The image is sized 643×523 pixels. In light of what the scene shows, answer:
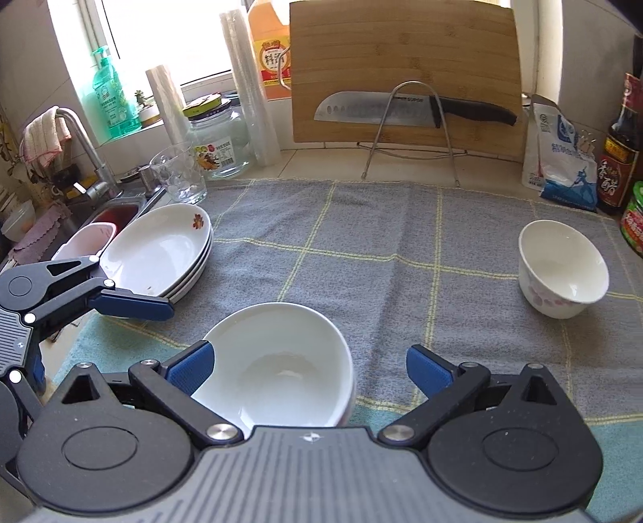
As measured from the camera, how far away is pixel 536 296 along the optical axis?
0.708ft

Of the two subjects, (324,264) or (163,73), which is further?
(163,73)

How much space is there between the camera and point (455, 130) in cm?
35.1

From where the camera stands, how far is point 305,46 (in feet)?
1.18

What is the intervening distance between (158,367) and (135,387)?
18 mm

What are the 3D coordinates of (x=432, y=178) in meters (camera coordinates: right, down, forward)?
(0.183, -0.147, 0.409)

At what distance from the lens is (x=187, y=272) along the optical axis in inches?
11.57

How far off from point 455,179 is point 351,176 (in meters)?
0.16

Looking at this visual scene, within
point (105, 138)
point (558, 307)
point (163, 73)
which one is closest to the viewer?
point (558, 307)

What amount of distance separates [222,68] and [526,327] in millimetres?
787

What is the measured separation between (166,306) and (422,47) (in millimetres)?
448

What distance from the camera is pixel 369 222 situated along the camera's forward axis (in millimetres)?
361

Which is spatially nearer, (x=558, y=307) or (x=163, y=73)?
(x=558, y=307)

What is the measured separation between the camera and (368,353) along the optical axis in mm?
245

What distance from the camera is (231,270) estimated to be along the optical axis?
0.34 meters

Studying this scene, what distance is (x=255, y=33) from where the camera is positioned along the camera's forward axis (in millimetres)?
391

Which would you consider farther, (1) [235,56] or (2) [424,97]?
(1) [235,56]

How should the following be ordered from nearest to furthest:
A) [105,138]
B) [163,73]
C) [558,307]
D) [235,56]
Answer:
[558,307] < [235,56] < [163,73] < [105,138]

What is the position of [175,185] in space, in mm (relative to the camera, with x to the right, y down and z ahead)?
(-216, -143, 425)

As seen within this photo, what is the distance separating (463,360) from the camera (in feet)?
0.74

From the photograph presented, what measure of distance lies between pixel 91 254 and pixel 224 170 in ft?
1.25

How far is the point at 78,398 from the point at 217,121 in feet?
1.63

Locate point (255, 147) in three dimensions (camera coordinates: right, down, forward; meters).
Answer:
(-0.100, -0.230, 0.497)
